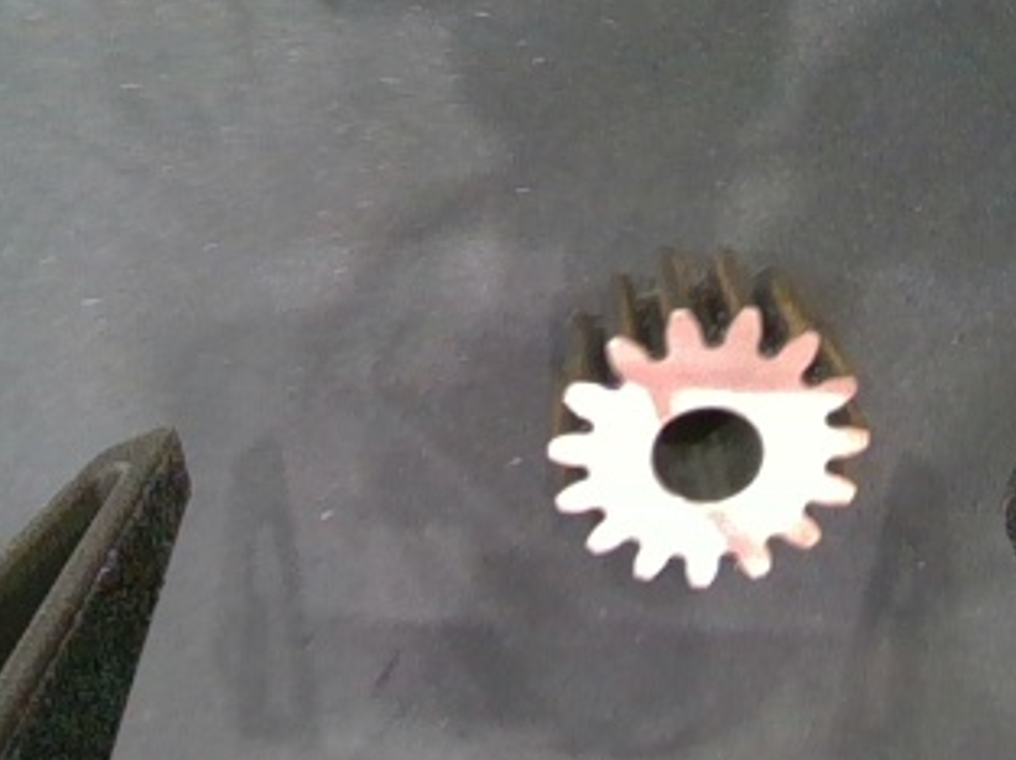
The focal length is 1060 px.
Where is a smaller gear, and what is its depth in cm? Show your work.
Pixel: (722, 394)
Edge pixels: (592, 513), (813, 382)
Span in pixels = sqrt((813 - 592)^2 + (513 - 382)^2) = 257 px
True span ≈ 3.5 cm
Distance = focal length * true span / span in pixels = 1060 * 3.5 / 257 = 14.4 cm
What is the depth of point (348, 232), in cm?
15.3
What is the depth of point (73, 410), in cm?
17.0
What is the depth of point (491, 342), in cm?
16.2
